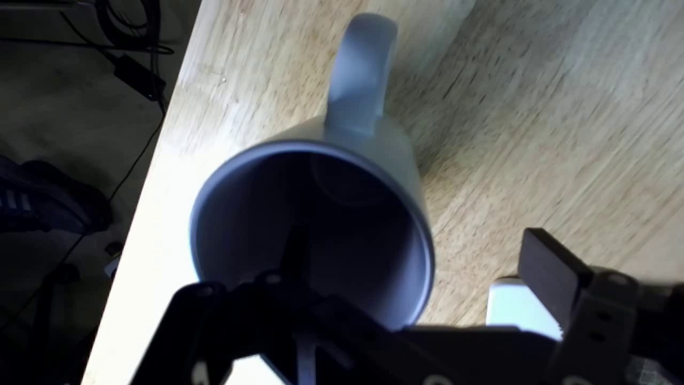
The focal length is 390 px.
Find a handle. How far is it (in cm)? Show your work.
Pixel: (362, 64)
Edge pixels: (333, 67), (387, 77)
Apparent size = √((387 − 333)² + (77 − 67)²) = 55 px
True size ≈ 1.9 cm
Distance from the camera = focal length × true size / apparent size = 390 × 1.9 / 55 = 13.5 cm
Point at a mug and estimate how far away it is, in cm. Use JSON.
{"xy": [326, 181], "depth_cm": 24.8}
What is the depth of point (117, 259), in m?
1.17
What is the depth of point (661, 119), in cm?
21.1
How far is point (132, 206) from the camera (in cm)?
115.8
